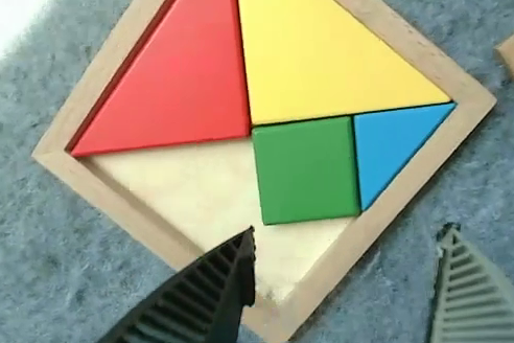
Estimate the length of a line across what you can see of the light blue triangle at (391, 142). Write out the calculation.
Actual size ≈ 2.3 cm
Endpoints: (360, 115), (410, 159)
Apparent size = √((410 - 360)² + (159 - 115)²) = 67 px
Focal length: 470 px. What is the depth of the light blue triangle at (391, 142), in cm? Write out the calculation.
Distance = focal length × actual size / apparent size = 470 × 2.3 / 67 = 16.1 cm
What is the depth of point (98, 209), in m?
0.189
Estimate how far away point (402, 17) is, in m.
0.164
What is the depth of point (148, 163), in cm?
18.2
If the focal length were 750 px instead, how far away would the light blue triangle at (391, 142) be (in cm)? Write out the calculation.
Distance = focal length × actual size / apparent size = 750 × 2.3 / 67 = 25.7 cm
